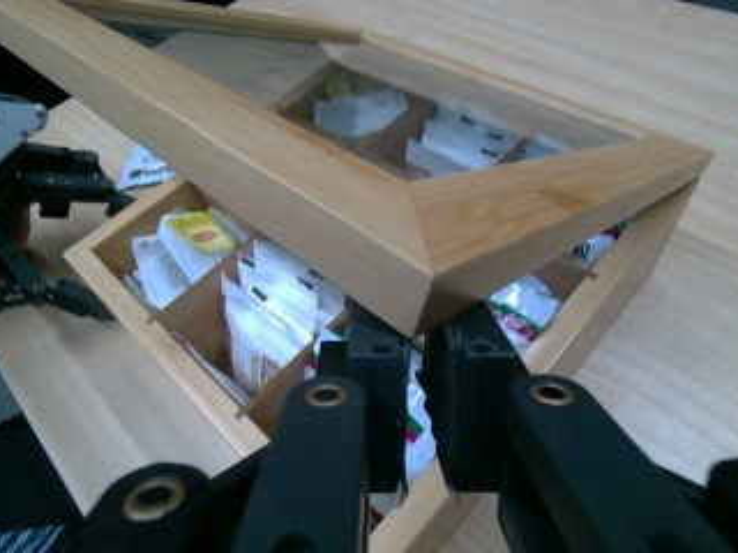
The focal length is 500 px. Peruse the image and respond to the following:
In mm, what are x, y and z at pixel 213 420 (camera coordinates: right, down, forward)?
(-61, 57, 197)

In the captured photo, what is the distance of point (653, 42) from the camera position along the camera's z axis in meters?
0.419

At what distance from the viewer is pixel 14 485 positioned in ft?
1.118

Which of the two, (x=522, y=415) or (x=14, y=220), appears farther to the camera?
(x=14, y=220)

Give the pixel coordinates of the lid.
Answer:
(342, 194)

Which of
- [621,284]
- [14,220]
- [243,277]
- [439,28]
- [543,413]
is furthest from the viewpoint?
[439,28]

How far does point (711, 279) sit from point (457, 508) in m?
0.200

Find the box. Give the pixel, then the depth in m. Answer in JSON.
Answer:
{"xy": [194, 385], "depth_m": 0.206}

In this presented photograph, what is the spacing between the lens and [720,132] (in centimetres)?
34.8

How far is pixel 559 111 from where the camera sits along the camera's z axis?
10.49 inches

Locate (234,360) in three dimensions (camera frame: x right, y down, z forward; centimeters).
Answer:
(-6.7, 4.2, 25.1)

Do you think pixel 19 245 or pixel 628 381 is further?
pixel 19 245

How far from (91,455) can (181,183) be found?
0.159m

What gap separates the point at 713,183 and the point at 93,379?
410 mm

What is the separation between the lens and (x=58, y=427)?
28.7 centimetres

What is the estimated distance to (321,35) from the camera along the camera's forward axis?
1.074 ft

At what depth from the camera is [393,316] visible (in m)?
0.082

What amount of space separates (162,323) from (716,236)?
315 mm

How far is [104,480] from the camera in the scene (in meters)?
0.265
